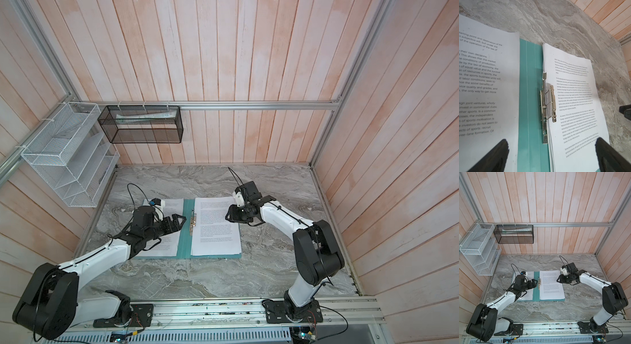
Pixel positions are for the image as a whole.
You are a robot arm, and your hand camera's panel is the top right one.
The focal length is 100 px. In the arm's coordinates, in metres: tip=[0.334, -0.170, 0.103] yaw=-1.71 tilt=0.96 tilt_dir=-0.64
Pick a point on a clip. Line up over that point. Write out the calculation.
Clip: pixel (549, 102)
Where the gripper would land: (520, 136)
Error right in the image ~ 0.047 m
Error up in the image ~ 0.056 m
Image right, in the arm's axes = (cos(yaw), sin(yaw)) = (cos(-1.71), sin(-1.71)) = (-0.139, -0.990)
Image up, in the arm's axes = (-sin(yaw), cos(yaw)) = (0.990, -0.139)
Move = error right * image right + error up * image up = 0.047 * (-0.139, -0.990) + 0.056 * (0.990, -0.139) = (0.049, -0.054) m
Goal = tip + move = (0.334, -0.170) + (0.049, -0.054) = (0.383, -0.224) m
Distance to move = sqrt(0.049**2 + (-0.054)**2) = 0.073 m
Lined up before the move (within 0.02 m)? 0.073 >= 0.02, so no
